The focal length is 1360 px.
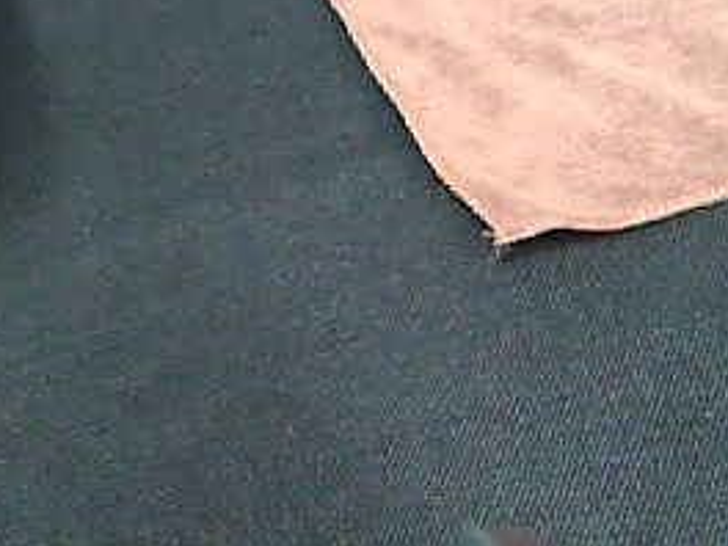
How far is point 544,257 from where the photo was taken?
18.14 inches

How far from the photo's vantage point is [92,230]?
18.54 inches

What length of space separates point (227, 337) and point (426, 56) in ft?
0.486

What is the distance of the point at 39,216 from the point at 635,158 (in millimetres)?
208

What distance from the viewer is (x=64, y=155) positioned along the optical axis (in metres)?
0.494

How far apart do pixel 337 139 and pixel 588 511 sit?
166 mm

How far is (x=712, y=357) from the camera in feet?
1.426

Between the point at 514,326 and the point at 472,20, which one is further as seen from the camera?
the point at 472,20

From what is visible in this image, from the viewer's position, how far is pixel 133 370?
17.03 inches

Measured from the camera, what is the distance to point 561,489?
1.332ft

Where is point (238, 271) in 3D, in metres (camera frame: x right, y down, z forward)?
(-0.042, 0.000, 0.459)

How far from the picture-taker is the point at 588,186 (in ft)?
1.573

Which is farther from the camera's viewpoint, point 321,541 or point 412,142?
point 412,142

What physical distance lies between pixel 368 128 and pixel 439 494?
6.01 inches

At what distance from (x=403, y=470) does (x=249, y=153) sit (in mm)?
142

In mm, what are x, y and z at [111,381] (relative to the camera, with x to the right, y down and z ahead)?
(-80, 35, 430)

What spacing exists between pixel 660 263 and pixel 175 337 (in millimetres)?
158

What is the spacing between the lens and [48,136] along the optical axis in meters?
0.501

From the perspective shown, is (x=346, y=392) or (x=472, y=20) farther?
(x=472, y=20)

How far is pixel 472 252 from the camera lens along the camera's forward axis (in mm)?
462

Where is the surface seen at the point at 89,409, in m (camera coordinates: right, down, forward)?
(-0.086, 0.043, 0.423)
